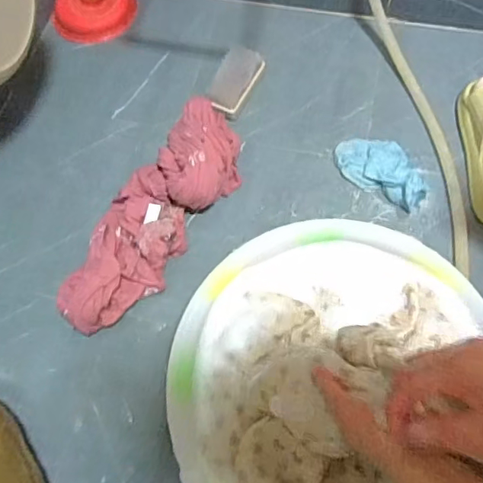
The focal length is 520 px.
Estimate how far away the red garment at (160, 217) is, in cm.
71.6
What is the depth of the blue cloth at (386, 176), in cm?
77.2
